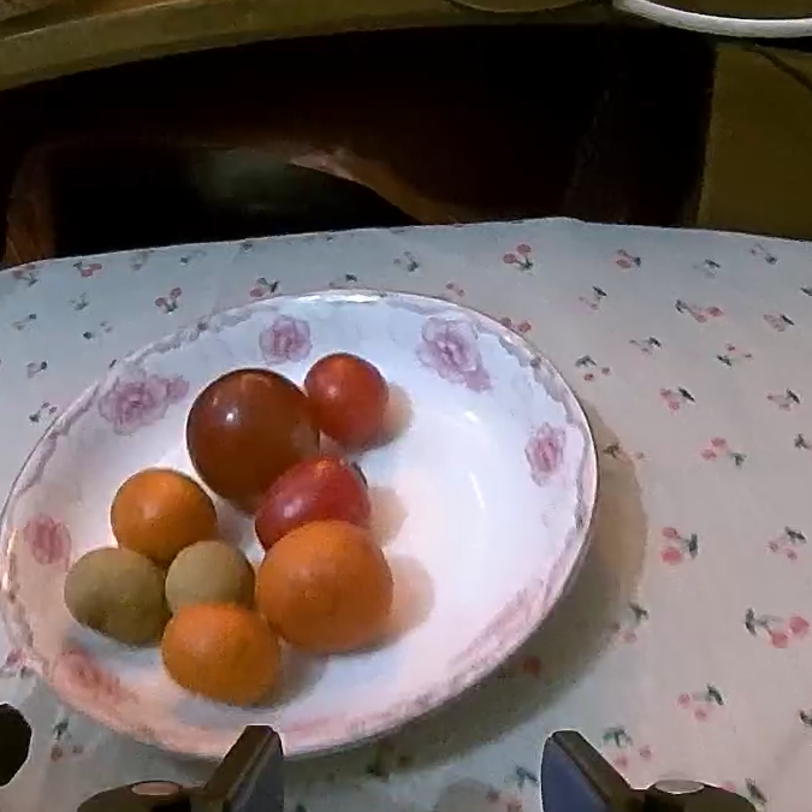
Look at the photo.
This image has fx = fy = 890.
Which half of the photo would a careless crop have to discard to lose the part of the cherry-print cloth located at column 780, row 622, right or left?
A. left
B. right
B.
If the image were rotated by two quarter turns, would the cherry-print cloth located at column 780, row 622 sit on the left or right?
A. left
B. right
A.
